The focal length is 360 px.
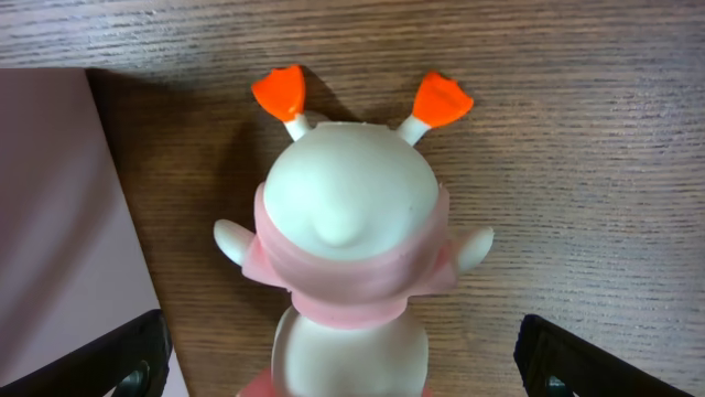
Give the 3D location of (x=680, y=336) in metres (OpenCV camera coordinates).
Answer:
(0.121, 0.051, 0.130)

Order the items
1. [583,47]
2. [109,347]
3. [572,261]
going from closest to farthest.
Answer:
[109,347] < [583,47] < [572,261]

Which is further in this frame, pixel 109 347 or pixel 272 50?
pixel 272 50

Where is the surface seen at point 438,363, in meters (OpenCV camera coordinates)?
(0.037, 0.069, 0.147)

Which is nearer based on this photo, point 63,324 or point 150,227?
point 63,324

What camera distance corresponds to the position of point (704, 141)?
0.11 metres

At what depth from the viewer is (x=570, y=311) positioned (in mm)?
132

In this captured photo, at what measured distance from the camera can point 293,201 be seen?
81 mm

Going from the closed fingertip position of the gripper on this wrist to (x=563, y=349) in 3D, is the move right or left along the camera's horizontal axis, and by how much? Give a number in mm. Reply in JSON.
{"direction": "right", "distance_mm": 46}

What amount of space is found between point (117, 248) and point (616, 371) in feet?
0.49

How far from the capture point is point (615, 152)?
111 mm

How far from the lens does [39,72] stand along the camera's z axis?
0.341ft

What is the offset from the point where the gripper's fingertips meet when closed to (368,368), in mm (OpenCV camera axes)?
(6, 13, 4)

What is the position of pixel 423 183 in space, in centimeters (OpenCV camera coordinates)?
(1.8, -0.3, 8.5)

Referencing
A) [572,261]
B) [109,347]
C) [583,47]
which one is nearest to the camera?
[109,347]

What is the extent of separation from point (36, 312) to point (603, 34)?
177 millimetres

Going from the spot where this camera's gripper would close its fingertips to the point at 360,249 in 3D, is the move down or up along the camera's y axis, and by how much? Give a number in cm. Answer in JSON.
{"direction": "up", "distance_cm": 2.3}

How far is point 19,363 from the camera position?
0.09 m

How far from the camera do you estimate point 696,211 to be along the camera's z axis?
11.4 centimetres

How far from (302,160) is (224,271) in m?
0.08

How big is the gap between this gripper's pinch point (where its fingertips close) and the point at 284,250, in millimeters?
28

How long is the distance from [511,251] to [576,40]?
6.9 centimetres

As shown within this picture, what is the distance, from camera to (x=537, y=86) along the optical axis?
10.7cm

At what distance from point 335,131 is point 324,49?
0.127 feet

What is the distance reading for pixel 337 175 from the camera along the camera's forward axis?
0.254 ft

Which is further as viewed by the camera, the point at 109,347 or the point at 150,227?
the point at 150,227
